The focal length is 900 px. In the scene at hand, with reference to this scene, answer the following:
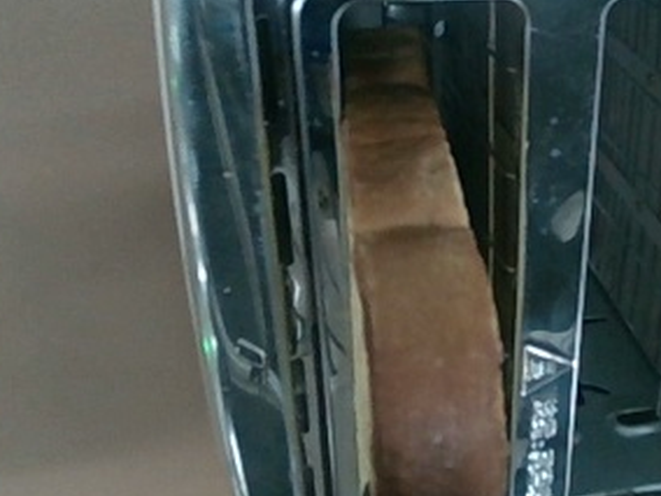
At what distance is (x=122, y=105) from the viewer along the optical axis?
360mm

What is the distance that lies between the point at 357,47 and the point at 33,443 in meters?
0.31

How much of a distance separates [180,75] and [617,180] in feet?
0.50

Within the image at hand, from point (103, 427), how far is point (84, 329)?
0.172ft

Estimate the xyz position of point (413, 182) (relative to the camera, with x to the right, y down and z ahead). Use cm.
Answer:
(1.4, -1.1, 14.6)

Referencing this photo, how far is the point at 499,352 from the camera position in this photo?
0.13 metres

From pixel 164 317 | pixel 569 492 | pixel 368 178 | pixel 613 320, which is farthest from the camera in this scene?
pixel 164 317

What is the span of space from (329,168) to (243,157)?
1.7cm

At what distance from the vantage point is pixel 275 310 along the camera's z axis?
193 mm

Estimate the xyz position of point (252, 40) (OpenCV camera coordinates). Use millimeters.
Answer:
(-14, -37, 166)

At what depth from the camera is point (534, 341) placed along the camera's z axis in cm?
20.4

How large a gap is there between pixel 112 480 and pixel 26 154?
16.4cm

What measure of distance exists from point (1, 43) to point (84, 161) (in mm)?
52

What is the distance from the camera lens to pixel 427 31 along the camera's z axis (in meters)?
0.20

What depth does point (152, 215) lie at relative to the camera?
382 millimetres

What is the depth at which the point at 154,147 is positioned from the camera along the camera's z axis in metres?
0.37

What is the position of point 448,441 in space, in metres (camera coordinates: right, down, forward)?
(0.016, 0.026, 0.124)

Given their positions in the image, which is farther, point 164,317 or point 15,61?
point 164,317

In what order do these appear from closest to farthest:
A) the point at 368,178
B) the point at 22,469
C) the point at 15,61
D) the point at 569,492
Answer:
the point at 368,178 → the point at 569,492 → the point at 15,61 → the point at 22,469

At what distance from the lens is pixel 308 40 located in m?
0.17

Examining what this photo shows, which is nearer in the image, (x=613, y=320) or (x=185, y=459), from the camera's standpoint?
(x=613, y=320)

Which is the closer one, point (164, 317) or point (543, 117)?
point (543, 117)

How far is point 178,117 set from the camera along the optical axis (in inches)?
6.92
